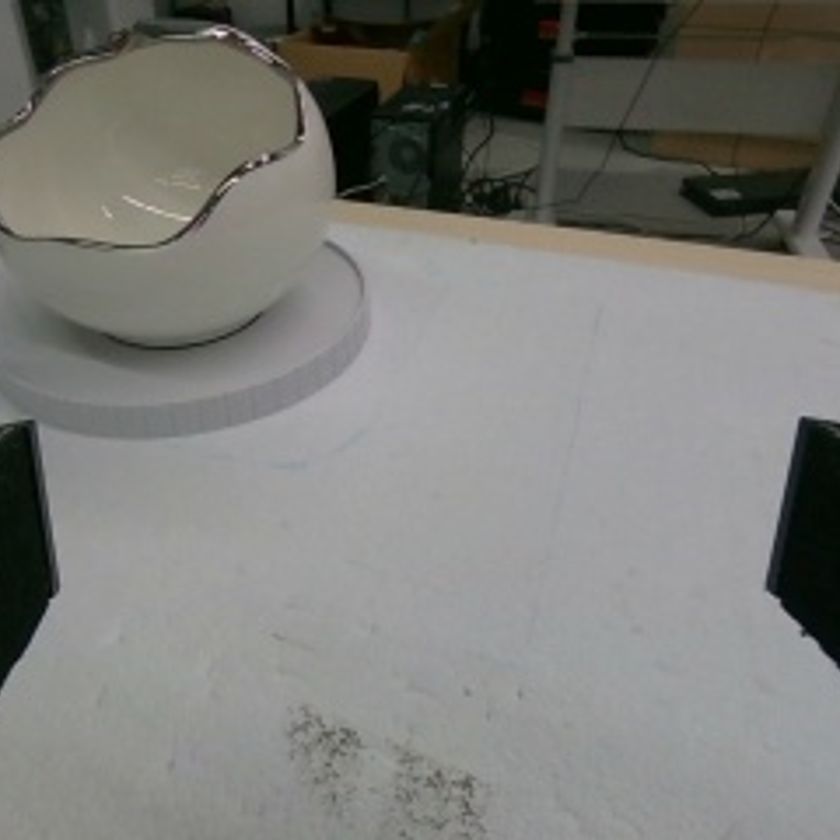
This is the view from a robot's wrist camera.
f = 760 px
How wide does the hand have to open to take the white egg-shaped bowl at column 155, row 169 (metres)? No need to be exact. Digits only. 0.12
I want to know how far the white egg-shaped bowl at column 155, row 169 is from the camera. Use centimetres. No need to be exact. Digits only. 32
